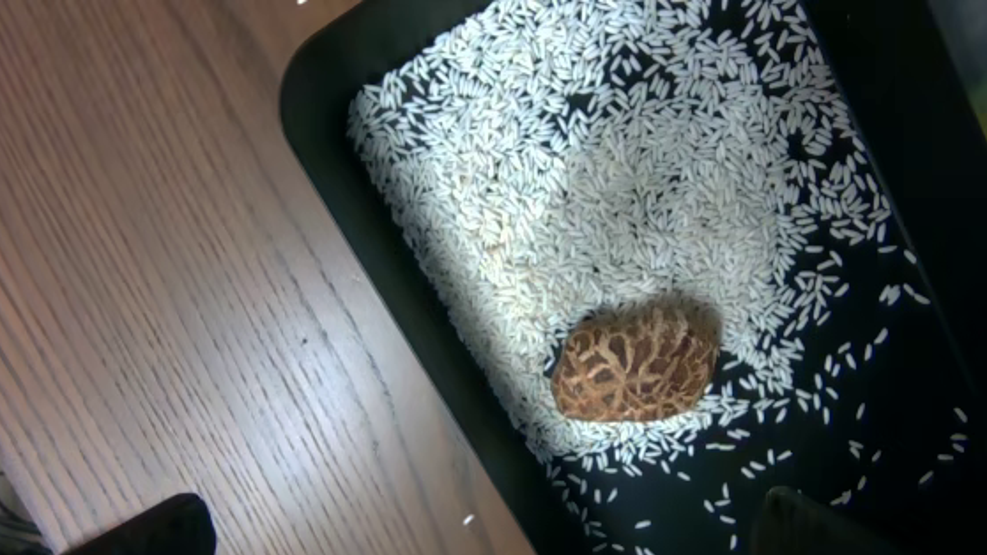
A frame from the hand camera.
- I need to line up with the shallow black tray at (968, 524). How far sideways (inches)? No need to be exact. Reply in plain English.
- The lateral offset of the shallow black tray at (968, 524) from the gripper fingertips is 8 inches right.
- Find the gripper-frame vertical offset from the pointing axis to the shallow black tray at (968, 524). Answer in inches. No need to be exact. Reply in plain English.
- The gripper's vertical error to the shallow black tray at (968, 524), expressed in its own frame, is 4 inches down.
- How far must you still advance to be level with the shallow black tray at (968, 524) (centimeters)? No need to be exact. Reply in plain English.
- The remaining forward travel before the fingers are even with the shallow black tray at (968, 524) is 9 centimeters.
